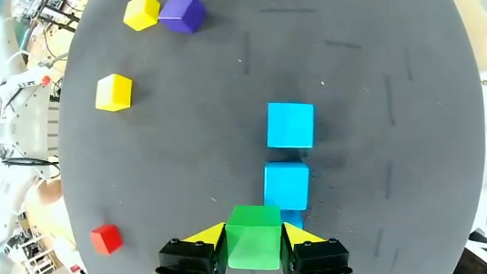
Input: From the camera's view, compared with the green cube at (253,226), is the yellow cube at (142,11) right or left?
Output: Left
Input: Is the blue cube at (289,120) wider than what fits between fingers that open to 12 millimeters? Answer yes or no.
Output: Yes
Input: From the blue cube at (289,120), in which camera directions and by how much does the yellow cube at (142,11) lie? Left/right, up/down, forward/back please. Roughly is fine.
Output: Left: 140 millimeters, up: 124 millimeters, forward: 1 millimeter
